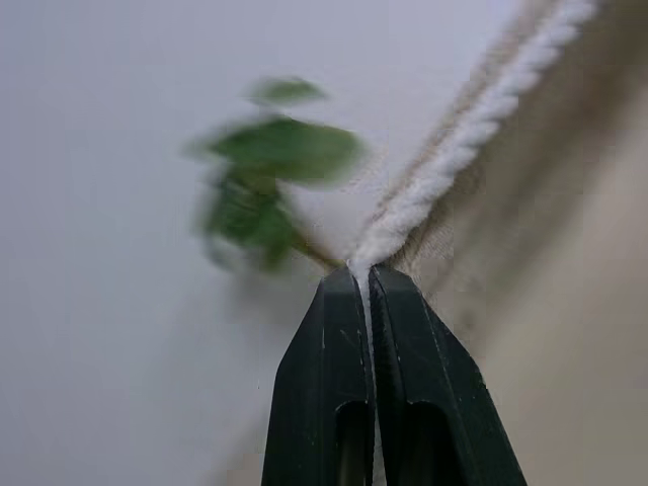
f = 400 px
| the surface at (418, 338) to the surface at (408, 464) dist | 0.8 inches |
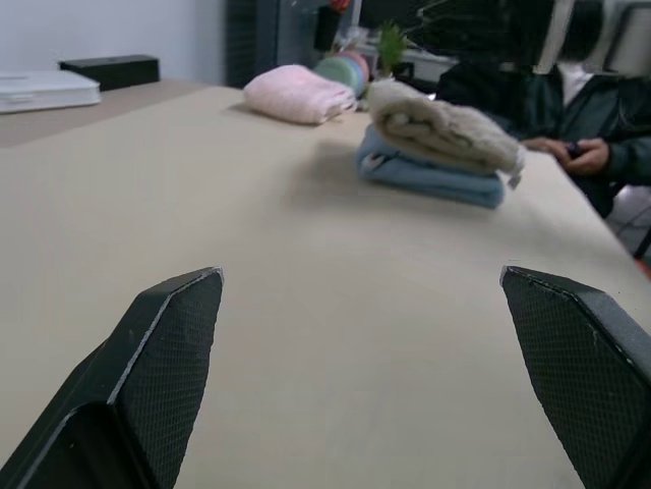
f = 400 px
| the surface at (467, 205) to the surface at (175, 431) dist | 15.2 inches |
